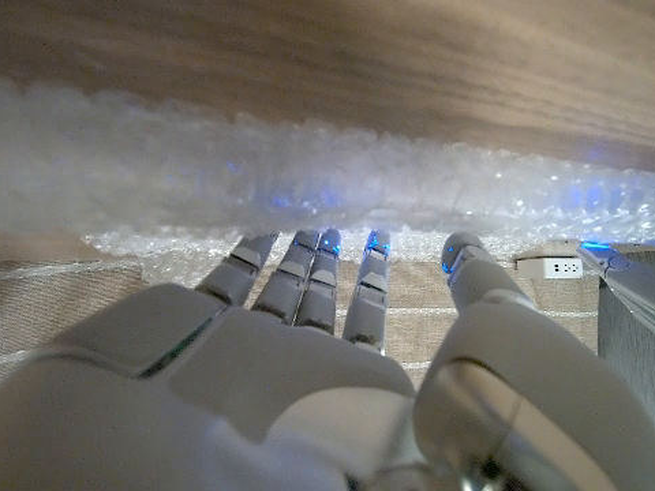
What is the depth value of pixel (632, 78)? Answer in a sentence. Along the camera's viewing axis, pixel (632, 78) is 7.1 cm out.
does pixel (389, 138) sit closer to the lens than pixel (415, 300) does Yes
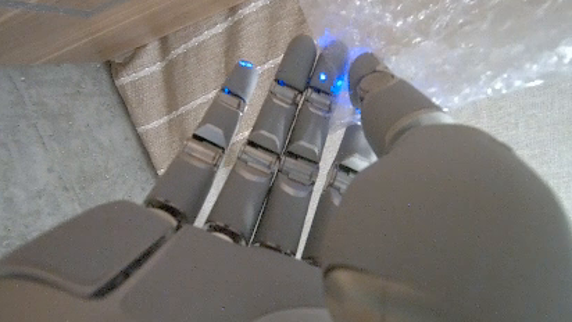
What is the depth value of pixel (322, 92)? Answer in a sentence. Along the camera's viewing axis, pixel (322, 92) is 13.0 cm out.
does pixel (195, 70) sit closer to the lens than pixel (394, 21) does No
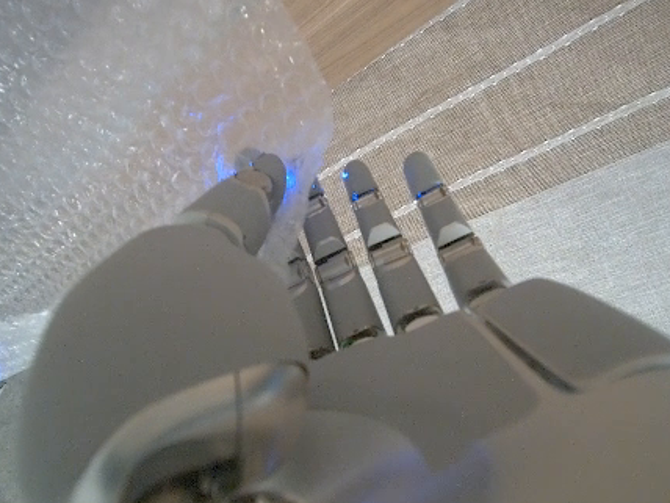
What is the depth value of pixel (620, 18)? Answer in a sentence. Along the camera's viewing axis, pixel (620, 18) is 44.0 cm out.
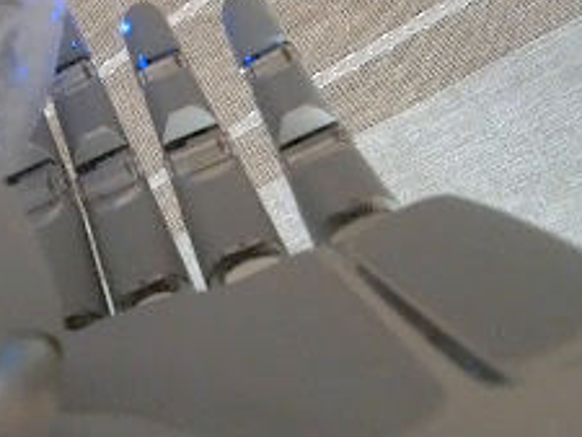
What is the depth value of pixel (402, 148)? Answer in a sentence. Along the camera's viewing axis, pixel (402, 148) is 53.8 cm out.
